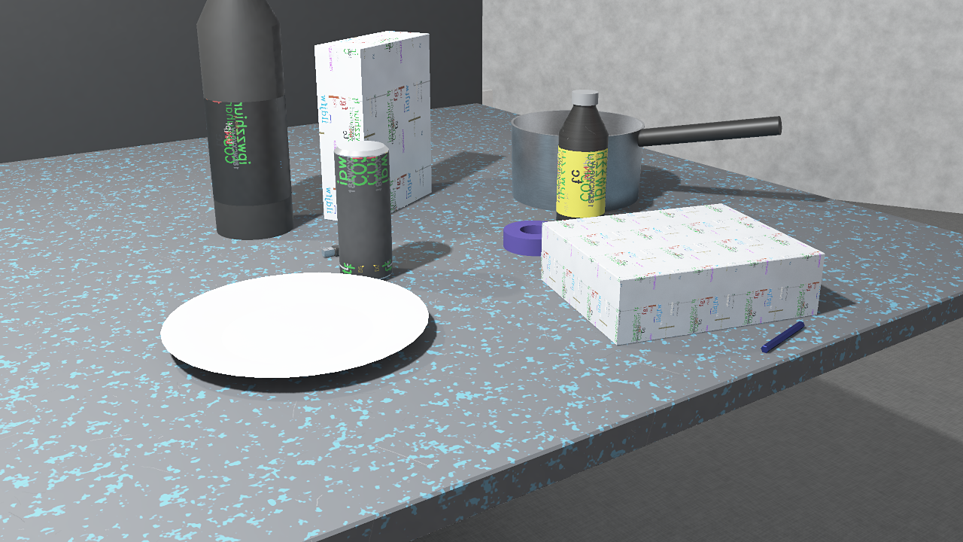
Which is further off, the box near [377, 108] or pixel [721, 239]?
A: pixel [721, 239]
B: the box near [377, 108]
B
Which is the closer of the two, the plate near [294, 325] or pixel [764, 118]?
A: pixel [764, 118]
B: the plate near [294, 325]
B
What is the depth value of pixel [670, 247]?
A: 40.4 centimetres
B: 18.6 centimetres
C: 87.5 centimetres
C
what is distance of the bottle near [582, 159] to the camera
A: 108.9 centimetres
B: 63.1 centimetres
A
Tell me how far into the scene pixel [601, 3] sits, measured from the camera.
A: 686.3 centimetres
B: 406.7 centimetres
B
How far away from the viewer does pixel [900, 70] sit?
A: 368.2 centimetres
B: 255.4 centimetres
A
